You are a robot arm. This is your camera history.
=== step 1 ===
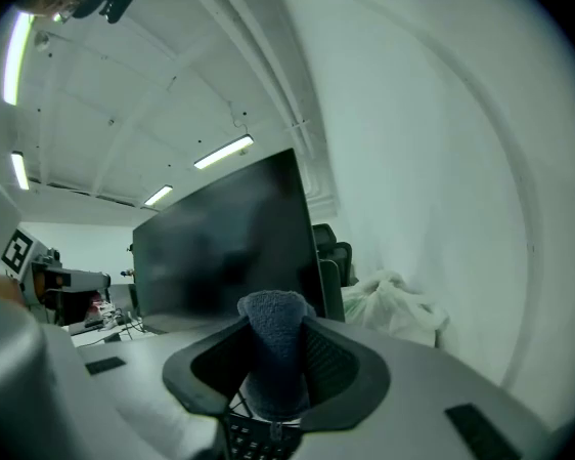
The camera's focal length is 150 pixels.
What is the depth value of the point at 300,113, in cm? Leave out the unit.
191
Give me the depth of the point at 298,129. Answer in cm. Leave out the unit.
233
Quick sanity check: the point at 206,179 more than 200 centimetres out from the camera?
yes
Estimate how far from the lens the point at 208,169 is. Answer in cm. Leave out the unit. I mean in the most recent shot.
350
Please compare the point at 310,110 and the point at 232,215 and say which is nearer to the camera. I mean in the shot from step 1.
point at 232,215
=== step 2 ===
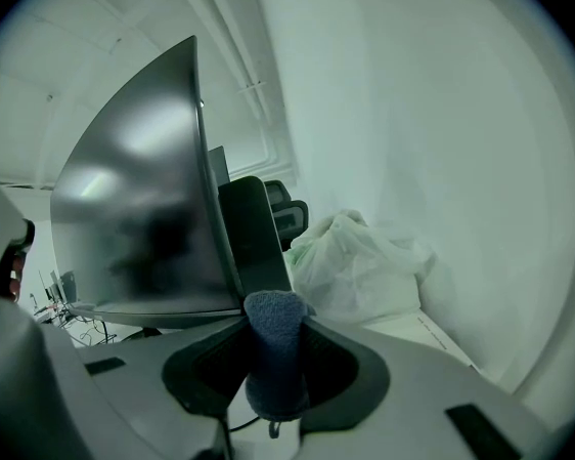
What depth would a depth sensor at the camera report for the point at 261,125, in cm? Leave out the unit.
257
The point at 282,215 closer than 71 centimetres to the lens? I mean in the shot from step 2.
no
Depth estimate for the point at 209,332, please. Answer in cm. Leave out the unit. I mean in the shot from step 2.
7
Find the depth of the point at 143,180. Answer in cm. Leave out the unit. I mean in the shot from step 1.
301
